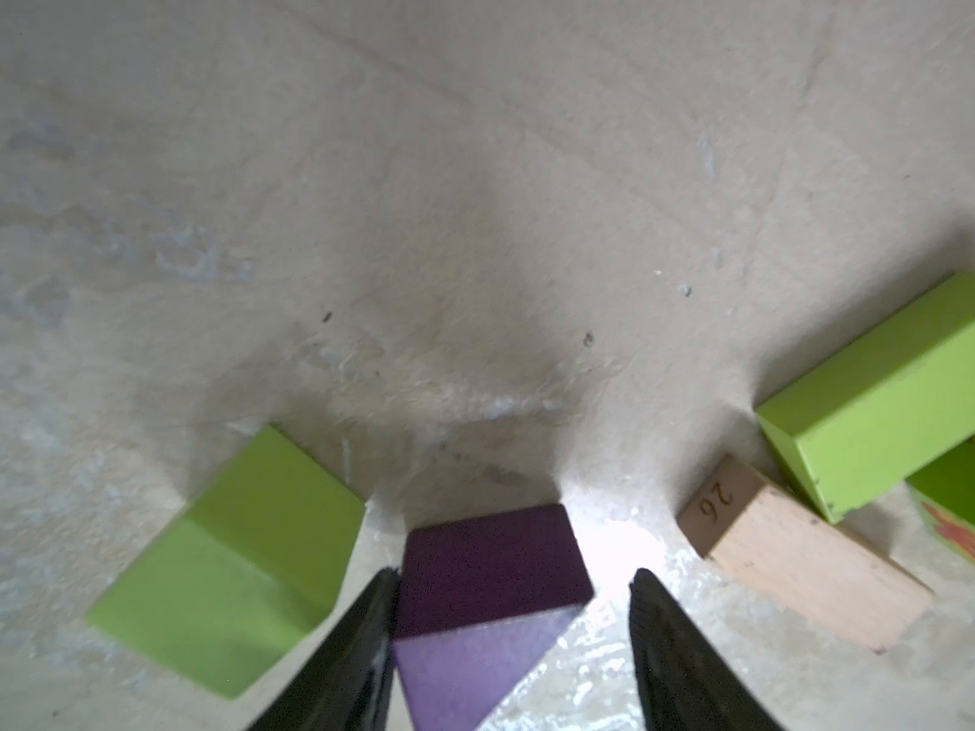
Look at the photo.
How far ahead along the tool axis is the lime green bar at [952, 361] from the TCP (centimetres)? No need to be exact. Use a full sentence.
The remaining forward travel before the fingers are even with the lime green bar at [952, 361] is 2 centimetres.
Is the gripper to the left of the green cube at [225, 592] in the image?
Nope.
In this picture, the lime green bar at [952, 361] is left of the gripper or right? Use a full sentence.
To grasp the lime green bar at [952, 361], the jaws have to slide right.
